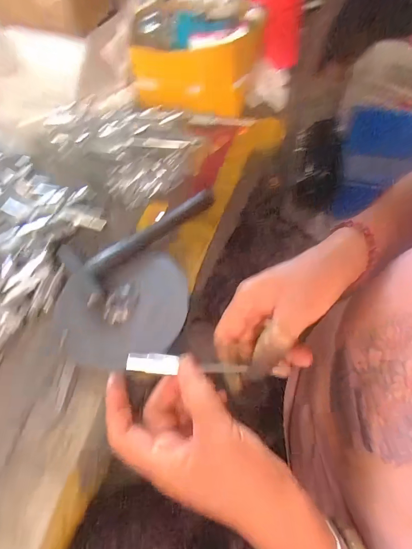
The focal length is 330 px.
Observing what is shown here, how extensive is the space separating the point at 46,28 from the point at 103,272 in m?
0.539

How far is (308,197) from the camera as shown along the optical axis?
996 millimetres

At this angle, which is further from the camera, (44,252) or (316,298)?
(44,252)

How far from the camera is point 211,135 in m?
0.447

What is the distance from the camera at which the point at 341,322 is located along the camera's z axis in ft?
1.023

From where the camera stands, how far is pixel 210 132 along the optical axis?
0.453 m

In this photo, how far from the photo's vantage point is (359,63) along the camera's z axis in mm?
1214

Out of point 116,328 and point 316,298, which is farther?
point 116,328

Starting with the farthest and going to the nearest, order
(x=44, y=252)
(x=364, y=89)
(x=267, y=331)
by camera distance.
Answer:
1. (x=364, y=89)
2. (x=44, y=252)
3. (x=267, y=331)

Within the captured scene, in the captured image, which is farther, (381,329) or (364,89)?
(364,89)

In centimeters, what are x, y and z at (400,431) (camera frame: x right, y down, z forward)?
(13.4, 10.8, 22.5)

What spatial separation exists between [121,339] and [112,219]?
0.155 m

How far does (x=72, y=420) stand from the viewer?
0.264 meters

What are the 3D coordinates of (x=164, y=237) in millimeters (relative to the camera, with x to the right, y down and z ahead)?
(-44, -39, 349)

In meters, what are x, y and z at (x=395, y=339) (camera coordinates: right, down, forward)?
(0.152, 0.052, 0.262)

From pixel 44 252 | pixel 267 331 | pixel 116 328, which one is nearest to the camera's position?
pixel 267 331

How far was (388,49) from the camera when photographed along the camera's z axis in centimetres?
123.6

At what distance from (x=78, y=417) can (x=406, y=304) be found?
280mm

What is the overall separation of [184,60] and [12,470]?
45.6 centimetres

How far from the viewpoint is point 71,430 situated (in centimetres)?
26.1

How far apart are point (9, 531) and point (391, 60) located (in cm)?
168.6

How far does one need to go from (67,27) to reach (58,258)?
18.68 inches

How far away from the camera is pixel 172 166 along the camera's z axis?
1.365ft
